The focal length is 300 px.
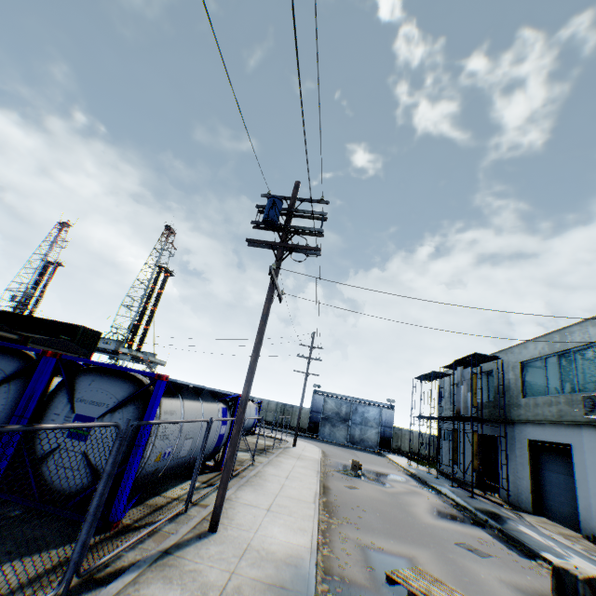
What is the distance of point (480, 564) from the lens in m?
8.54

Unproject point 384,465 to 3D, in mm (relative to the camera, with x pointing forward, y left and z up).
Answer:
(26906, -7778, -15093)

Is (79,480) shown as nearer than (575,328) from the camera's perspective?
Yes

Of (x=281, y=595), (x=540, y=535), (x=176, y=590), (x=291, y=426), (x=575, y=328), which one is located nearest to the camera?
(x=176, y=590)

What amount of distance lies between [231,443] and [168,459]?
1974 mm

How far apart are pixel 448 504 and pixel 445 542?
294 inches

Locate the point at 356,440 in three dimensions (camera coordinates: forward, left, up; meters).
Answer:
(40.78, -7.97, -19.56)

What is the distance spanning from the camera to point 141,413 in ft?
22.2

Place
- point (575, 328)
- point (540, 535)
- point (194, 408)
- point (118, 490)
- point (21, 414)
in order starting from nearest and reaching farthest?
point (118, 490) → point (21, 414) → point (194, 408) → point (540, 535) → point (575, 328)

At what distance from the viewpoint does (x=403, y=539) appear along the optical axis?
30.3 ft

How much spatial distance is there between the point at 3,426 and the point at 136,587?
3.45 metres

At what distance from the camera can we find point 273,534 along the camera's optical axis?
7188 mm

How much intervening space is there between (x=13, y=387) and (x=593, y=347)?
22.9 metres

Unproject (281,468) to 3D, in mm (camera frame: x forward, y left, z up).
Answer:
(14938, 817, -8566)

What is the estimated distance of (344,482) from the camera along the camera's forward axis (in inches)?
620

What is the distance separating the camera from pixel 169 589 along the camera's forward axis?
450 centimetres

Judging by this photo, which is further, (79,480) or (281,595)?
(79,480)

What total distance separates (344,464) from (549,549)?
1340 cm

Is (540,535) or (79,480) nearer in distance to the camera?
(79,480)

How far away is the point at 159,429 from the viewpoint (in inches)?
279

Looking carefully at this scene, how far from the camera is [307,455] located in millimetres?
21281

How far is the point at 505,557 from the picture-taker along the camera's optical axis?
957cm

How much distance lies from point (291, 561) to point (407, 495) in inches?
493
